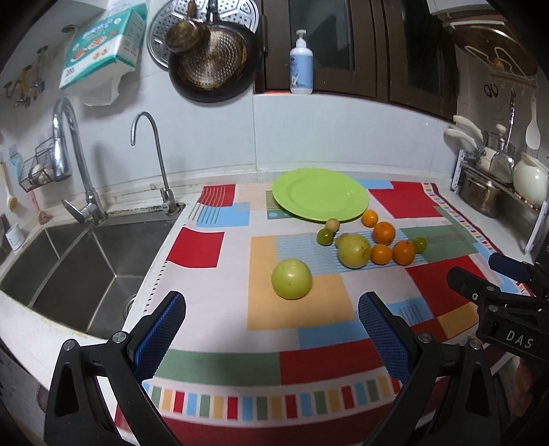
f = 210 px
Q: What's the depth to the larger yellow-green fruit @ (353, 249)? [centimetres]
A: It's 27.4 centimetres away.
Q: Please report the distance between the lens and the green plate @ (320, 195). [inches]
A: Roughly 19.0 inches from the viewpoint.
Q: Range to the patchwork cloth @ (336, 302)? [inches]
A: The camera is 9.7 inches from the patchwork cloth @ (336, 302).
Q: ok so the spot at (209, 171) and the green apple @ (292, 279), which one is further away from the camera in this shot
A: The spot at (209, 171) is deeper.
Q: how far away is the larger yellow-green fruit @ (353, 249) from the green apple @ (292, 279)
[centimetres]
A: I get 10.0 centimetres.
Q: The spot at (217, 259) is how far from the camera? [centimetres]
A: It's roughly 32.1 centimetres from the lens.
